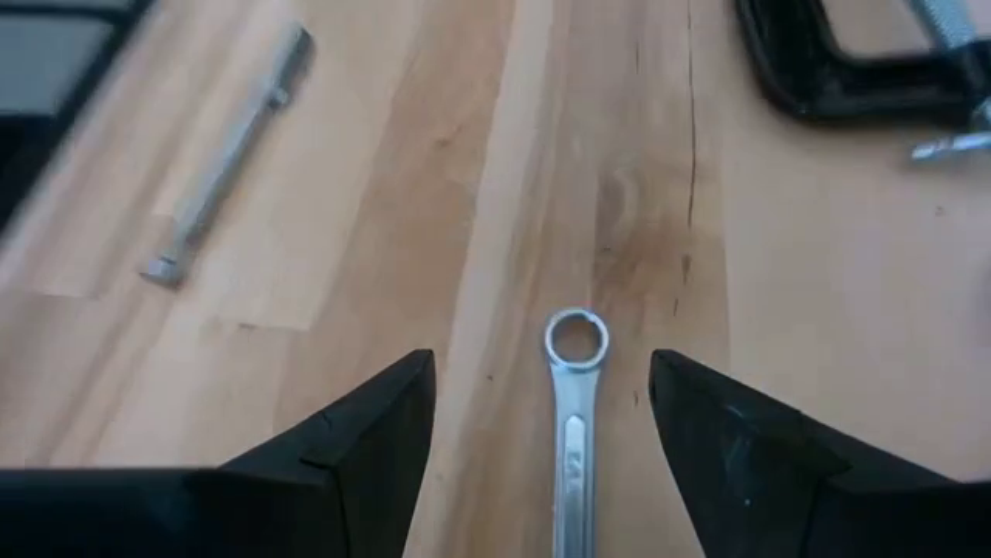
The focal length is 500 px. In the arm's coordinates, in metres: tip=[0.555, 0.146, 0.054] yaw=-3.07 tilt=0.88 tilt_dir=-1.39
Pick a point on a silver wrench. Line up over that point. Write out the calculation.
Silver wrench: at (572, 419)
Going straight down, the gripper lands at: (550, 418)
Gap right in the image ≈ 0.006 m
Gap up in the image ≈ 0.000 m
Image right, in the arm's axes = (cos(yaw), sin(yaw)) = (cos(-3.07), sin(-3.07)) = (-0.997, -0.072)
Image up, in the arm's axes = (-sin(yaw), cos(yaw)) = (0.072, -0.997)
Move = gap right × image right + gap up × image up = 0.006 × (-0.997, -0.072) + 0.000 × (0.072, -0.997) = (-0.006, 0.000) m
New position = tip + move = (0.555, 0.146) + (-0.006, 0.000) = (0.549, 0.146) m
Distance to move = √((-0.006)² + 0.000²) = 0.006 m
Lined up before moving (within 0.02 m)? 0.006 < 0.02, so yes
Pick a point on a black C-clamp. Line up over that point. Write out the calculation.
Black C-clamp: at (860, 64)
Going straight down, the gripper lands at: (550, 418)
Gap right in the image ≈ 0.117 m
Gap up in the image ≈ 0.119 m
Image right, in the arm's axes = (cos(yaw), sin(yaw)) = (cos(-3.07), sin(-3.07)) = (-0.997, -0.072)
Image up, in the arm's axes = (-sin(yaw), cos(yaw)) = (0.072, -0.997)
Move = gap right × image right + gap up × image up = 0.117 × (-0.997, -0.072) + 0.119 × (0.072, -0.997) = (-0.108, -0.127) m
New position = tip + move = (0.555, 0.146) + (-0.108, -0.127) = (0.447, 0.019) m
Distance to move = √((-0.108)² + (-0.127)²) = 0.167 m
Lined up before moving (within 0.02 m)? 0.167 ≥ 0.02, so no
